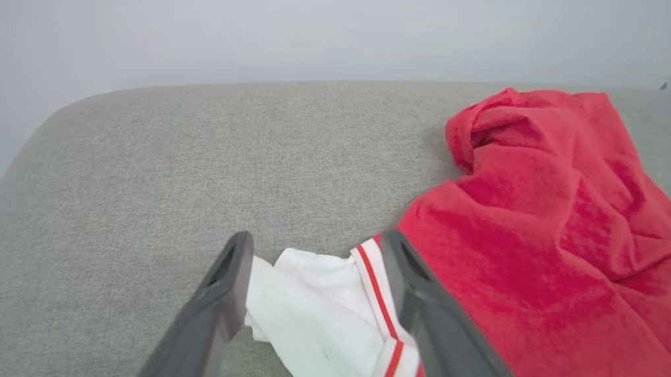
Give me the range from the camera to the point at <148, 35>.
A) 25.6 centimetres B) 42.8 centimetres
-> B)
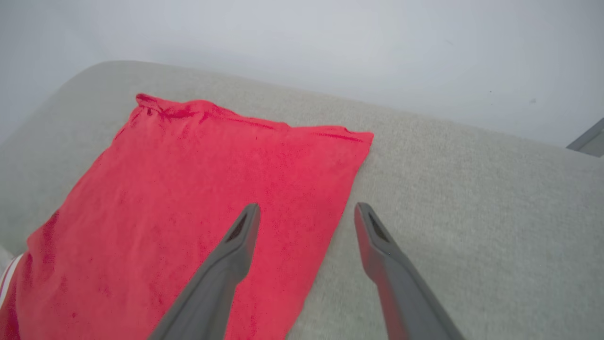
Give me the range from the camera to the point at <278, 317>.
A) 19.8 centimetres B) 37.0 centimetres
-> A)
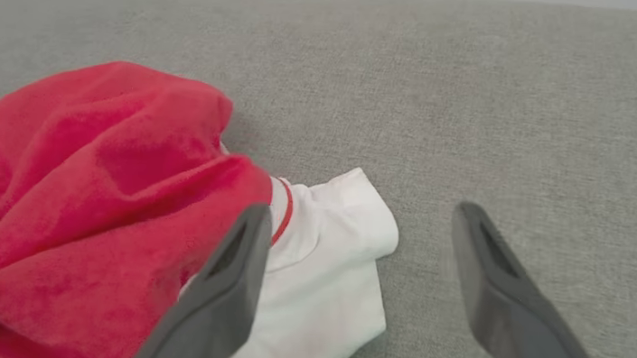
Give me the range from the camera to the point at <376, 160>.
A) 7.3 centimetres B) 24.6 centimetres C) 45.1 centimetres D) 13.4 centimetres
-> B)
